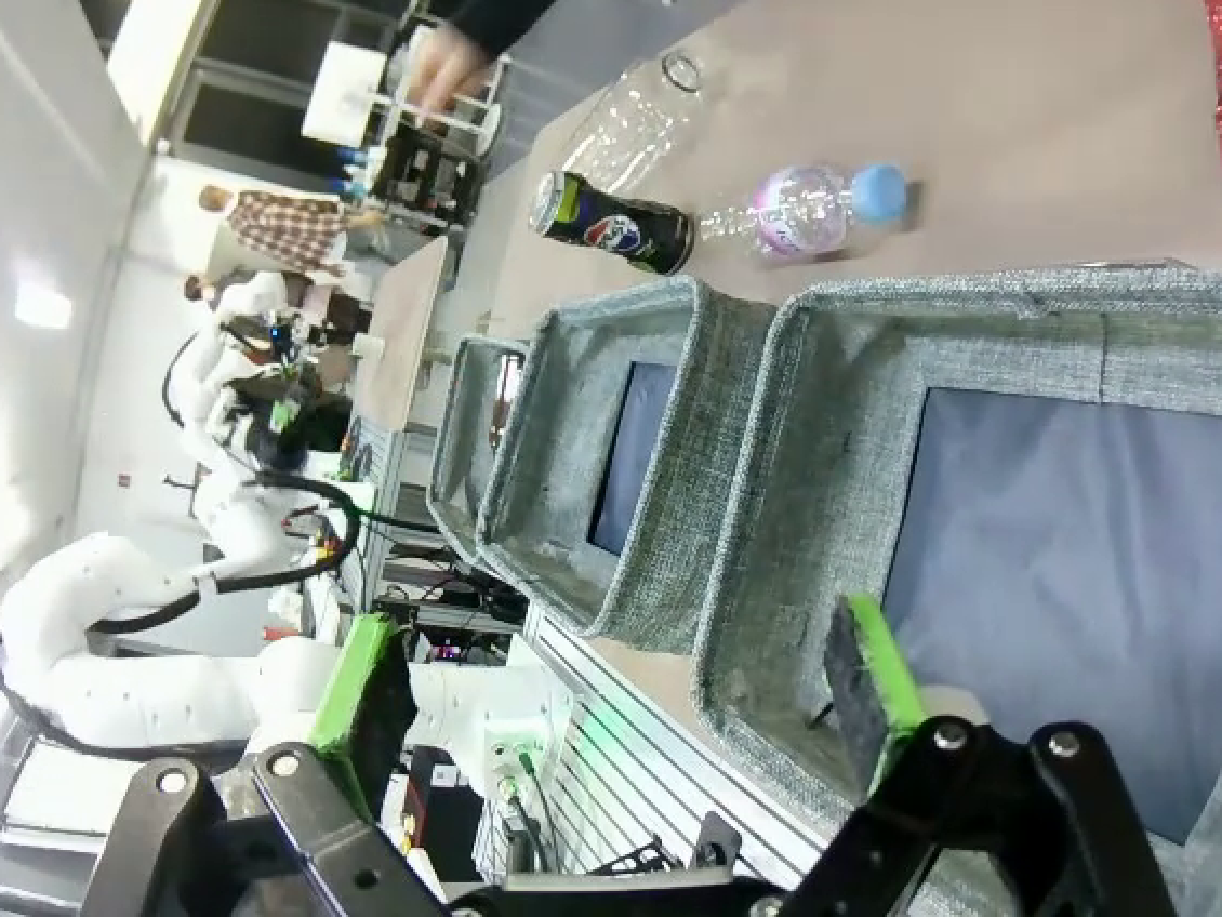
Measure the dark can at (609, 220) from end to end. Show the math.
Real size ≈ 13.8 cm
Opposite edges: (535, 196), (691, 248)
Apparent size = √((691 − 535)² + (248 − 196)²) = 164 px
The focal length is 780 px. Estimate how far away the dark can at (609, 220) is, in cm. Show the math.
Depth = focal length × real size / apparent size = 780 × 13.8 / 164 = 65.6 cm
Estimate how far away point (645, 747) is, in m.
0.779
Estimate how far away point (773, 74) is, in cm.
57.8
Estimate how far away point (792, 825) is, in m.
0.564
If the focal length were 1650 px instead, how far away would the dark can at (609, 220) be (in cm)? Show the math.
Depth = focal length × real size / apparent size = 1650 × 13.8 / 164 = 138.8 cm
